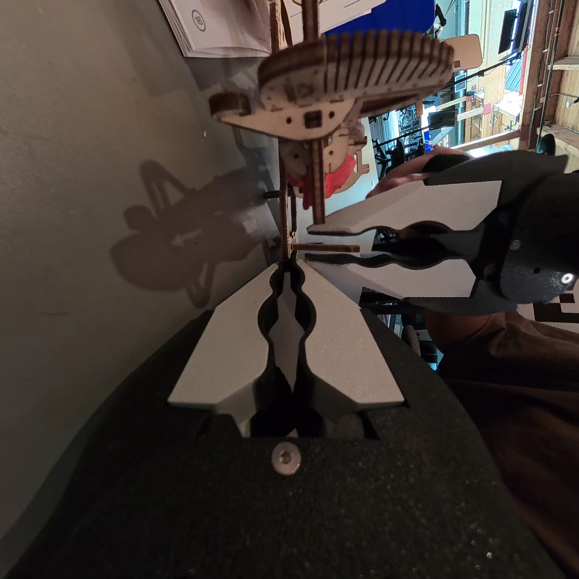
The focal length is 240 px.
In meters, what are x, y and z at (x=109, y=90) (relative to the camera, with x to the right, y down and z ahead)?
(-0.058, -0.064, 0.078)

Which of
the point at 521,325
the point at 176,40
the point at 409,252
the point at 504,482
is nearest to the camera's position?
the point at 176,40

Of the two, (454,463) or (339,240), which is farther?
(339,240)

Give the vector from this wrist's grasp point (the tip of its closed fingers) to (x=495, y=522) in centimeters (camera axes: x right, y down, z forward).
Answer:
(3.8, 5.7, -10.8)

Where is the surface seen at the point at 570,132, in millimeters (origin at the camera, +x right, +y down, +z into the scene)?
(4975, -2788, 4307)

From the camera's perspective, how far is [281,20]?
112mm

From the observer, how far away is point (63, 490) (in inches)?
2.50

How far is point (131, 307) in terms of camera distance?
0.264ft

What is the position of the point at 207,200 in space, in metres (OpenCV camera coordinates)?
(-0.038, -0.041, 0.111)

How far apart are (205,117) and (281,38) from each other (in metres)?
0.046

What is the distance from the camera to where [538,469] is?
0.706 ft

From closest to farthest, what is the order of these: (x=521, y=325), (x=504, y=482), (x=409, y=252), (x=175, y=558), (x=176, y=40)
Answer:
(x=175, y=558) → (x=176, y=40) → (x=409, y=252) → (x=504, y=482) → (x=521, y=325)

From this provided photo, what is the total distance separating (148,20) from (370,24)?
26.7cm

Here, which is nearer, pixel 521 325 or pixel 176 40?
pixel 176 40

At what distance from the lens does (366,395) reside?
0.066 meters

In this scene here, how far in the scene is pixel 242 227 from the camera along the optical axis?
0.431 feet

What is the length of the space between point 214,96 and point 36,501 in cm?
11.5

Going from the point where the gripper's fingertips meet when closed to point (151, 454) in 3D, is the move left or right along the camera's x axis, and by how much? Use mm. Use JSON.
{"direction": "left", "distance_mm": 30}

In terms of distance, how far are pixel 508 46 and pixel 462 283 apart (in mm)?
2859

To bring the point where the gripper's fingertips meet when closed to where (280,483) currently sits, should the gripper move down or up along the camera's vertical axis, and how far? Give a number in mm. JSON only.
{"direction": "down", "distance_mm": 51}

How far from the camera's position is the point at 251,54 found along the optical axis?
5.62 inches

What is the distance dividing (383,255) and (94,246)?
0.136 metres

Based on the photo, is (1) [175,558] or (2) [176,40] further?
(2) [176,40]

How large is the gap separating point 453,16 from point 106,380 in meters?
6.011

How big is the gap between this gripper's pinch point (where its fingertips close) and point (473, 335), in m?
0.313

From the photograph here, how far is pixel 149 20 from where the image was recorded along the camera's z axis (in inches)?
3.59

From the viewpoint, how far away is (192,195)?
0.341 ft
